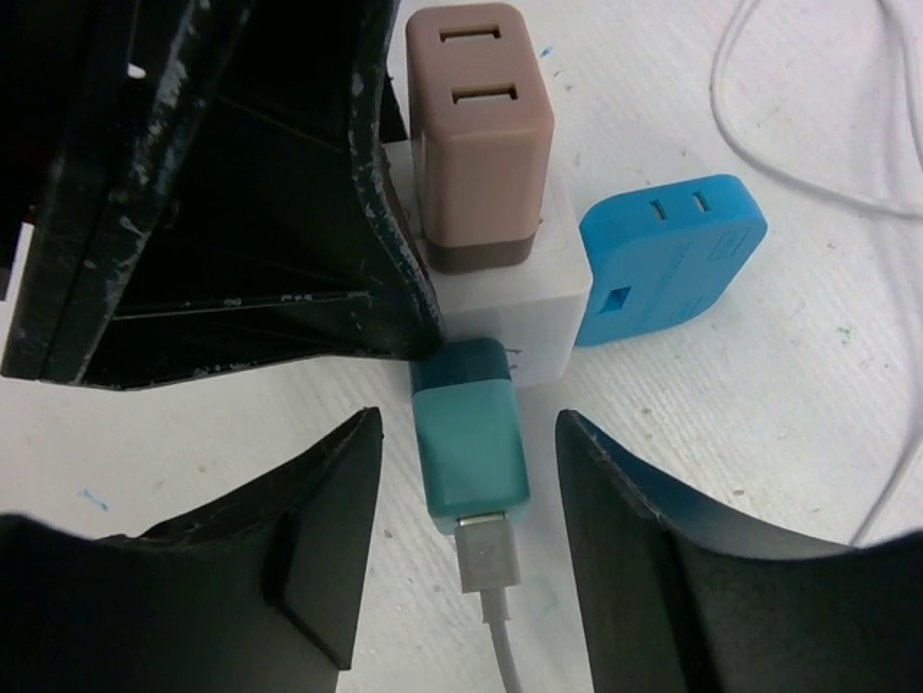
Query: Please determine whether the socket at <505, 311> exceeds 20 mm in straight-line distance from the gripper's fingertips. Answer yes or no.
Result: Yes.
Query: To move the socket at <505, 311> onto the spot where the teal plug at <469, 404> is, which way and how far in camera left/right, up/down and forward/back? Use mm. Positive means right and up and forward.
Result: (-9, -23, +0)
